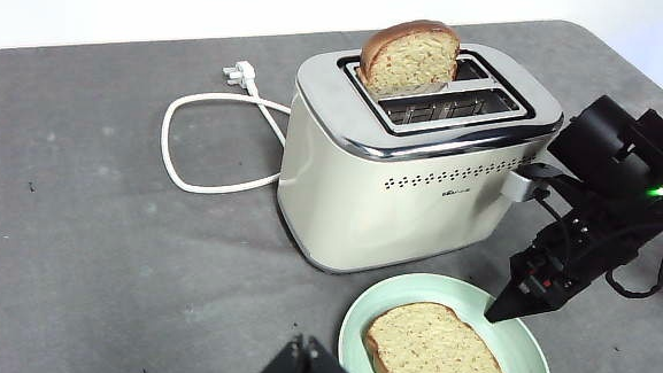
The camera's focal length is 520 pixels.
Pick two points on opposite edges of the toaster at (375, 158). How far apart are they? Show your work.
Actual size ≈ 24.6 cm
Edges: (282, 164), (539, 150)
Size in the image = √((539 − 282)² + (164 − 150)²) = 257 px
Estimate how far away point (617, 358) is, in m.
0.548
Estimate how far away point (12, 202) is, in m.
0.553
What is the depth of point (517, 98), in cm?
49.5
